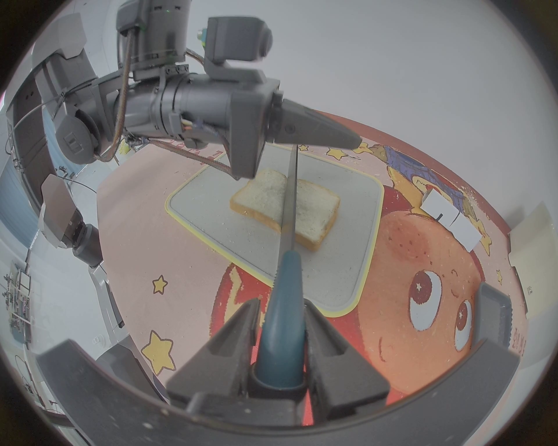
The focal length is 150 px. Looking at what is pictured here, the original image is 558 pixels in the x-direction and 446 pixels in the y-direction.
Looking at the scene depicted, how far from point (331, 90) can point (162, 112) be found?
1.440 ft

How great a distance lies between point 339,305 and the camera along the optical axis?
0.362 ft

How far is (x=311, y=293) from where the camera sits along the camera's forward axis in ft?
0.386

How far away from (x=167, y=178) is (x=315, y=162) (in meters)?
0.248

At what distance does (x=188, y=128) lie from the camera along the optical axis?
0.272 feet

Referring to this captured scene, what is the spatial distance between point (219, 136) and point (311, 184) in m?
0.116

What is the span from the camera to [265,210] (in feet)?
0.501

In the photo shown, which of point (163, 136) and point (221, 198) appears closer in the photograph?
point (163, 136)

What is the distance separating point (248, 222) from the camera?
0.160 metres

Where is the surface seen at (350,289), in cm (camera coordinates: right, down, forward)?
(6.2, 5.8, 11.7)

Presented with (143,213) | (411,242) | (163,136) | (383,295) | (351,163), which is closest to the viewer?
(163,136)

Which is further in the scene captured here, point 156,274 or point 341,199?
point 341,199

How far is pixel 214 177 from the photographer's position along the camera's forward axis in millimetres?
206

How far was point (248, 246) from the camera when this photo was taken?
0.474ft

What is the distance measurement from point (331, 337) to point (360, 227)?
0.124m

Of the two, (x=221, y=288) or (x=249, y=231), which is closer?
(x=221, y=288)

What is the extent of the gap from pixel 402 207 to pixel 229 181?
0.243m

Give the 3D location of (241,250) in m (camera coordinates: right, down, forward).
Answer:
(-0.035, 0.027, 0.143)

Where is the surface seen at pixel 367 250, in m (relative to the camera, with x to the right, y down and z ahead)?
(0.089, 0.028, 0.136)

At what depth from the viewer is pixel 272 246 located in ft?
0.472

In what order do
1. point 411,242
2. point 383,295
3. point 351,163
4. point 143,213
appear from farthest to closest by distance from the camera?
point 351,163, point 143,213, point 411,242, point 383,295

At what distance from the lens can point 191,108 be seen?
0.075 metres

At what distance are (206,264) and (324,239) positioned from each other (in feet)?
0.391
